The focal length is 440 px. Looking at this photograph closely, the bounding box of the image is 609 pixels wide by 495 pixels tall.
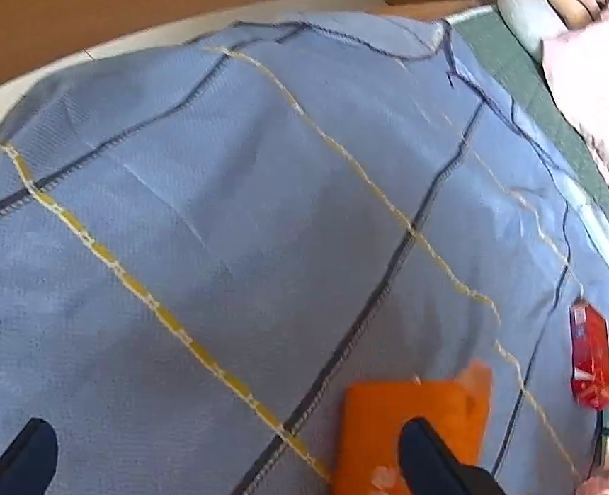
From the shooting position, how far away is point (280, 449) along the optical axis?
0.181 metres

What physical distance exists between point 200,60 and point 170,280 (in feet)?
0.500

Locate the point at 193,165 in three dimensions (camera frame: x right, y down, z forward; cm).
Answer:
(-5.5, -4.3, 21.5)

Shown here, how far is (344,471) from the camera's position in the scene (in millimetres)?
180

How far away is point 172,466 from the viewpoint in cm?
15.4

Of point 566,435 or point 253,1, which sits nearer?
point 253,1

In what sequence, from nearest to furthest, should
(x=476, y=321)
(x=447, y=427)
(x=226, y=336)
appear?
(x=447, y=427) → (x=226, y=336) → (x=476, y=321)

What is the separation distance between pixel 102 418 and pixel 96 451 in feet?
0.045

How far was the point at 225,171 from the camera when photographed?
22.3 cm

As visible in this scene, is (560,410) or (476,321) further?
(560,410)

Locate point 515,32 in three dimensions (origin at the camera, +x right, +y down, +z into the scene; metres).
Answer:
(0.413, -0.412, 0.684)

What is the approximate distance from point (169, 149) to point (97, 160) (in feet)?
0.125

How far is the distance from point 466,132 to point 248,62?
220 millimetres

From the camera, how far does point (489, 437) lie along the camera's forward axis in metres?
0.254

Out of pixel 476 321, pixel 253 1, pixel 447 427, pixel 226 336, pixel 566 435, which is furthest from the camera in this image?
pixel 566 435

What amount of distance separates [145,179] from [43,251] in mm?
61

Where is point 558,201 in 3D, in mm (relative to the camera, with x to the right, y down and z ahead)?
(302, -62, 450)

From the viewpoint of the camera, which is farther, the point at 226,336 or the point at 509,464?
the point at 509,464

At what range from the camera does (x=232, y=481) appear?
0.164 metres

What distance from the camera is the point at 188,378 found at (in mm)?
172

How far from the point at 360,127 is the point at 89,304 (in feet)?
0.702

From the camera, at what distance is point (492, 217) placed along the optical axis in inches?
13.48

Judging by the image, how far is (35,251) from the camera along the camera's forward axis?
0.157m
